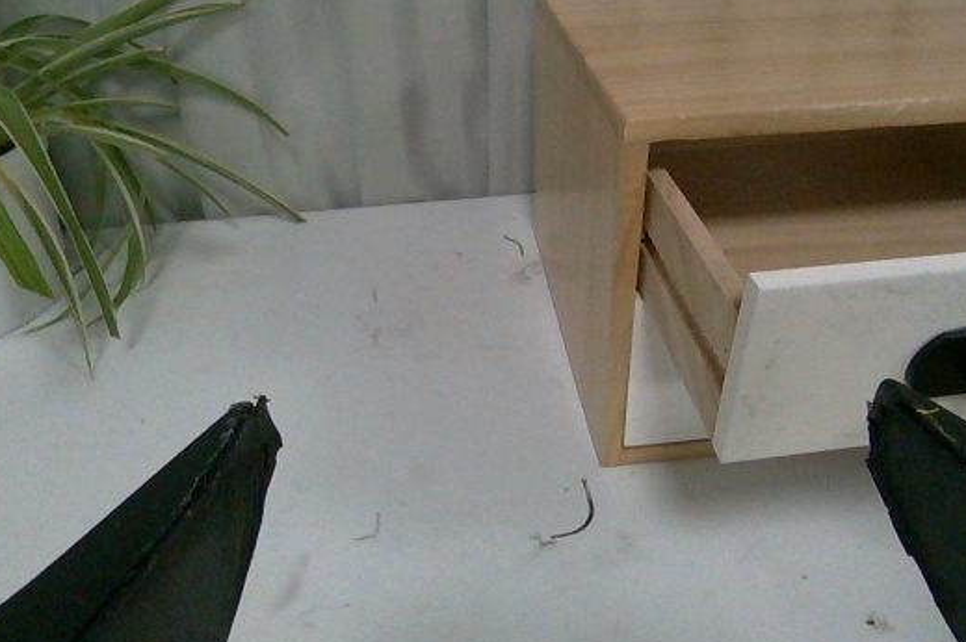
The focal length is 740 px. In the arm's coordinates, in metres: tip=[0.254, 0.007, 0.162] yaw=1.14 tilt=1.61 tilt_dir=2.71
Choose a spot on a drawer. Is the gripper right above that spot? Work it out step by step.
Drawer: pixel (872, 333)
Spot straight below the gripper: below the picture
Error right in the picture ≈ 0.119 m
Error up in the picture ≈ 0.116 m
Picture right, in the arm's axes = (cos(yaw), sin(yaw)) = (cos(1.14), sin(1.14)) = (0.418, 0.909)
Picture up, in the arm's axes = (-sin(yaw), cos(yaw)) = (-0.909, 0.418)
Move = error right × picture right + error up × picture up = 0.119 × (0.418, 0.909) + 0.116 × (-0.909, 0.418) = (-0.056, 0.157) m
Target = tip + move = (0.254, 0.007) + (-0.056, 0.157) = (0.198, 0.164) m
Distance to move = √((-0.056)² + 0.157²) = 0.167 m
Lined up (within 0.02 m)? 0.167 ≥ 0.02, so no
